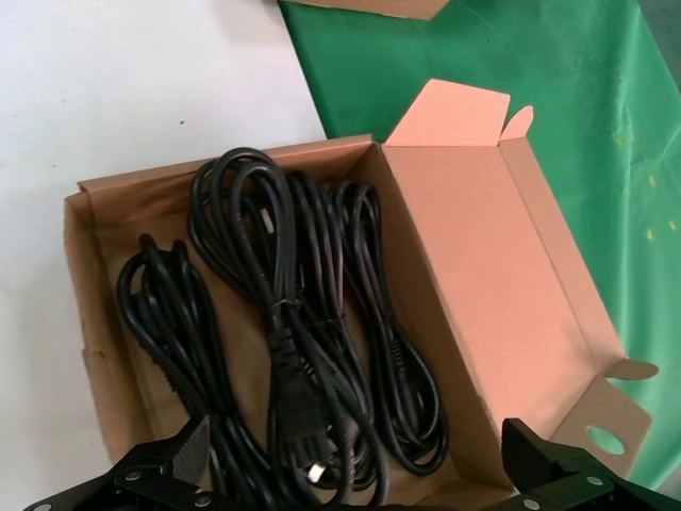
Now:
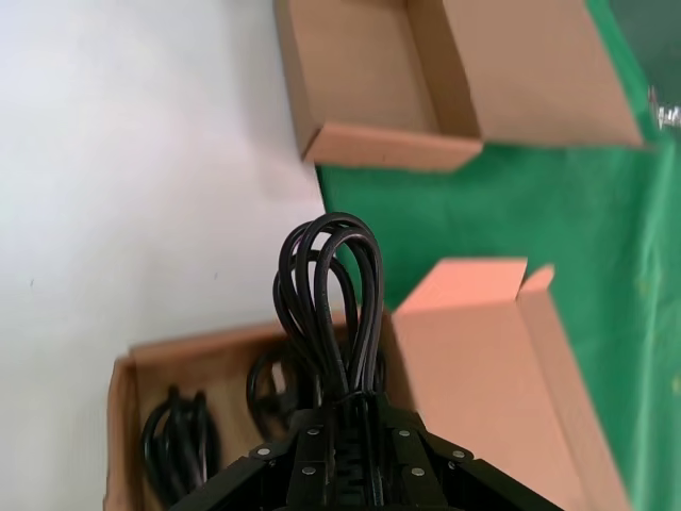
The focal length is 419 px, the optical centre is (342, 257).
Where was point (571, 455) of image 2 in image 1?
[565, 297]
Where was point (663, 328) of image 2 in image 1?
[637, 183]
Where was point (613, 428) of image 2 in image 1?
[598, 275]
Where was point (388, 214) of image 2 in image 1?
[366, 61]
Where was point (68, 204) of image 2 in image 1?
out of view
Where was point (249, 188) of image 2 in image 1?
[205, 25]
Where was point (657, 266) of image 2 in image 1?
[629, 124]
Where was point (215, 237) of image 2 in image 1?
[172, 79]
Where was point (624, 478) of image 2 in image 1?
[609, 318]
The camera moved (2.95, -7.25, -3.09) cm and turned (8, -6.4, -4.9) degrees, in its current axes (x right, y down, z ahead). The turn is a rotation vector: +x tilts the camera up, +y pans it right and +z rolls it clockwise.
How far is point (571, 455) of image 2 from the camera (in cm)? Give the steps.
Match in image 1: (565, 297)
Lens distortion: small
Without the rotation = (565, 297) rotated by (-8, 6.4, 4.9) degrees = (629, 385)
Parallax in y = 385 - 455 = -70 px
Pixels from centre = 385 - 257 = 128 px
Depth = (focal length * move down - pixels from centre * move ahead) / parallax = (419 * (-7.25) - 128 * (-3.09)) / (-70) = (-3037.75 - (-395.52)) / (-70) = -2642.23 / (-70) = 37.7 cm
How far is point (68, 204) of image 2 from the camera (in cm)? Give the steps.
Match in image 1: out of view, so can't triangulate
Depth: about 30.7 cm
